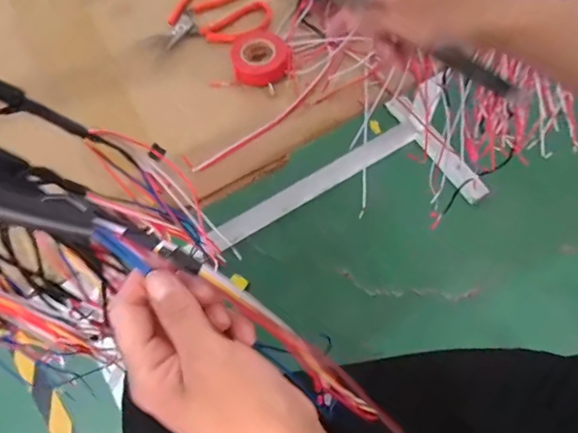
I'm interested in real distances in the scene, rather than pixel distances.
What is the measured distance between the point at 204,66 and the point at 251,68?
2.18 inches

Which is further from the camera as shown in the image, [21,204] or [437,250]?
[437,250]

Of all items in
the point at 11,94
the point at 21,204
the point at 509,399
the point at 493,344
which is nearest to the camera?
the point at 21,204

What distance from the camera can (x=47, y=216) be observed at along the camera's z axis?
0.210m

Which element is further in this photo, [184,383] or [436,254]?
[436,254]

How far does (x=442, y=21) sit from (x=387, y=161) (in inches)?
33.22

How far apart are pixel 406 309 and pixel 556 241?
1.346 feet

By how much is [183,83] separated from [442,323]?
77.7cm

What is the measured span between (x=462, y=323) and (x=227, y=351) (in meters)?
0.898

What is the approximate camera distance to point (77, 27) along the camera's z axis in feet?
1.760

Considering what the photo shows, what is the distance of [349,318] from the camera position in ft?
3.360

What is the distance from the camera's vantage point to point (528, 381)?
16.52 inches

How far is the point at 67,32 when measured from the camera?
1.759 feet

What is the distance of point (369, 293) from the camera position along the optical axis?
1.036 m

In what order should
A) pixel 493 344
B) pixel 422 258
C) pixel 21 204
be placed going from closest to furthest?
pixel 21 204 < pixel 493 344 < pixel 422 258

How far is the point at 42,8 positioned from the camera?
0.548m

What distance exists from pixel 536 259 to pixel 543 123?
638 mm

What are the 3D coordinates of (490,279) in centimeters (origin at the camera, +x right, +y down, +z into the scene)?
(46.1, 14.4, 105.8)

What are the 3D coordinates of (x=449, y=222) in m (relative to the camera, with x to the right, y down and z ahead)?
(0.386, 0.015, 1.112)

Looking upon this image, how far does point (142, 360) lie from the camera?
22.3 centimetres

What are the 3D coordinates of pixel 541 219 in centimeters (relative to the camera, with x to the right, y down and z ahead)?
(60.4, 0.7, 110.5)

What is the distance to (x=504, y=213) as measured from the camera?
1.108 m

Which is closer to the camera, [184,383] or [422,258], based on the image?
[184,383]
